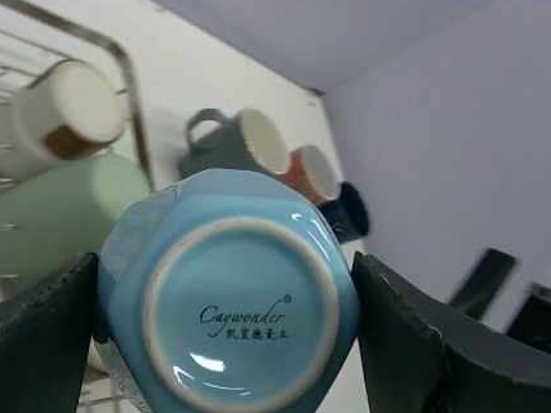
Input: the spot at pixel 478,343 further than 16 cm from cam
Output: no
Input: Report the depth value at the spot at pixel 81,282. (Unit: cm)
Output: 13.0 cm
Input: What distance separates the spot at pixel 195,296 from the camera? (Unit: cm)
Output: 12.3 cm
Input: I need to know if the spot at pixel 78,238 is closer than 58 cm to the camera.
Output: yes
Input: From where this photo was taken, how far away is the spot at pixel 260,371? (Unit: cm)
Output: 12.8 cm
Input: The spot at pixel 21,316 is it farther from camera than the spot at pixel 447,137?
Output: no
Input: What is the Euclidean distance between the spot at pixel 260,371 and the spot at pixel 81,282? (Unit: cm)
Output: 5.2 cm
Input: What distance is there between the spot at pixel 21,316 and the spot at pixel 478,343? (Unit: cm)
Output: 8.6 cm
